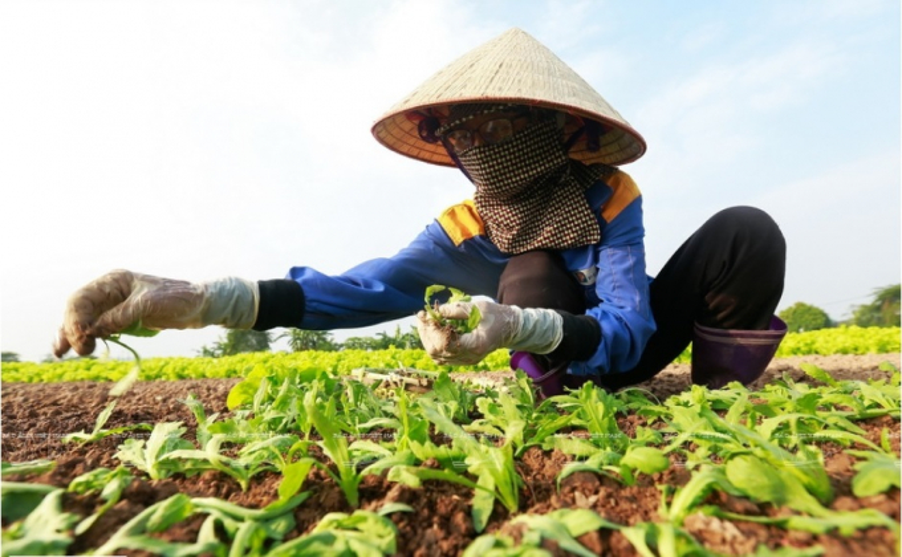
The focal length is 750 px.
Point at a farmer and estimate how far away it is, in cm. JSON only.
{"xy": [511, 247], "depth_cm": 130.2}
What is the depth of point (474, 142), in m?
1.206
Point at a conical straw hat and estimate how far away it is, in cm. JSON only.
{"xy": [511, 84], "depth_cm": 111.4}
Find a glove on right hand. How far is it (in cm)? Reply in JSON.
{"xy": [490, 332], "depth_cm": 93.3}
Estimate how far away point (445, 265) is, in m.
1.346
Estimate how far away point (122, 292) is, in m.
0.933
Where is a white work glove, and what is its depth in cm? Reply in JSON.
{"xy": [151, 308], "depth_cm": 92.3}
